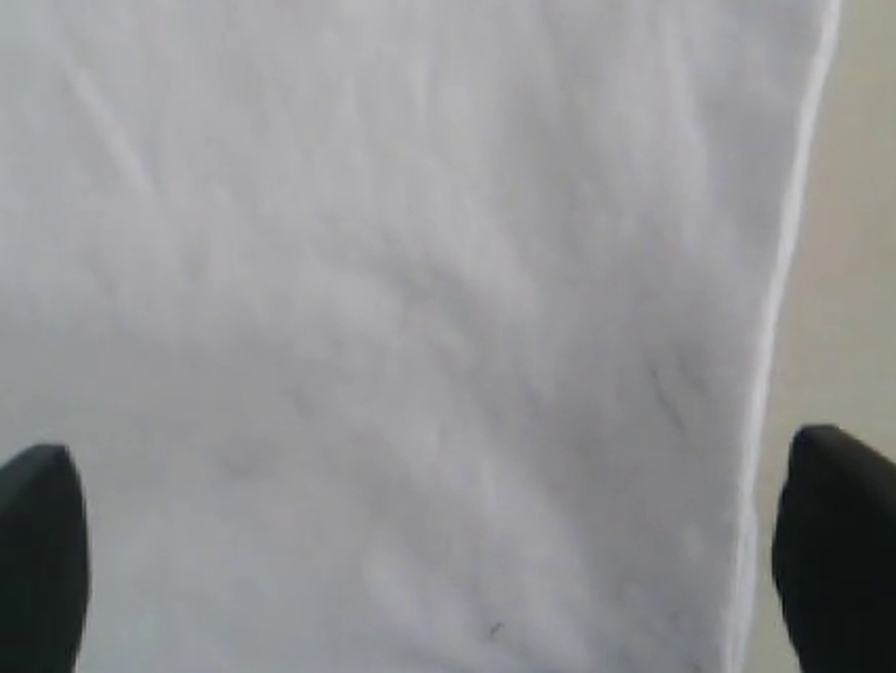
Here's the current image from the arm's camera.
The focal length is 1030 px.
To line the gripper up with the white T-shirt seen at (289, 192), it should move 21 millimeters left and 28 millimeters up.
